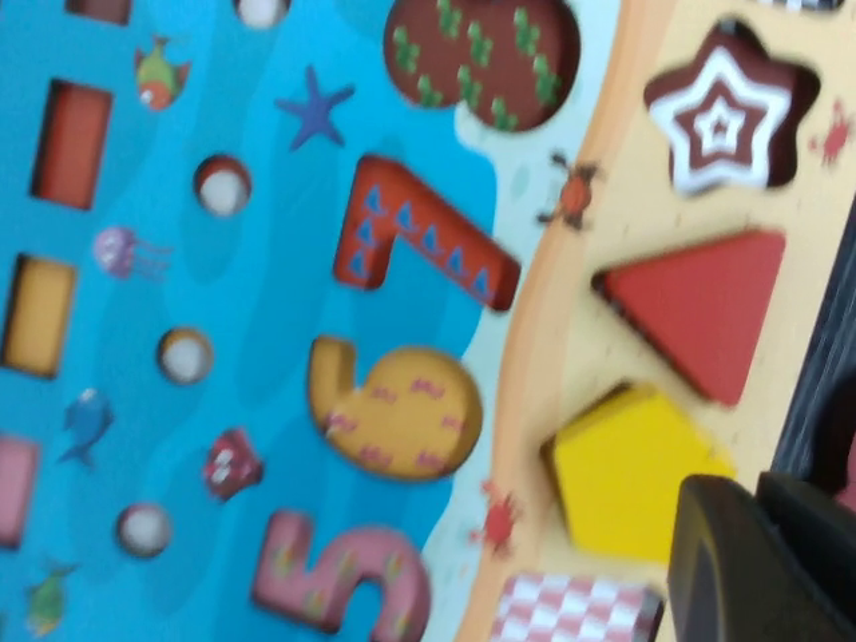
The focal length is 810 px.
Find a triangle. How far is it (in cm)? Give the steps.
Pixel: (702, 306)
Edge pixels: (604, 275), (761, 322)
Size in pixels = sqrt((761 - 604)^2 + (322 - 275)^2) = 164 px
Physical size: about 3.3 cm
Distance from the camera = focal length * physical size / size in pixels = 810 * 3.3 / 164 = 16.3 cm
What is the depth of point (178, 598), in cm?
18.1
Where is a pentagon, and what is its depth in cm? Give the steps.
Pixel: (629, 468)
Edge pixels: (577, 546), (680, 409)
Size in pixels = sqrt((680 - 577)^2 + (546 - 409)^2) = 171 px
Physical size: about 3.6 cm
Distance from the camera = focal length * physical size / size in pixels = 810 * 3.6 / 171 = 17.1 cm
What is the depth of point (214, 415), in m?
0.178
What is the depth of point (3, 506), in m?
0.181
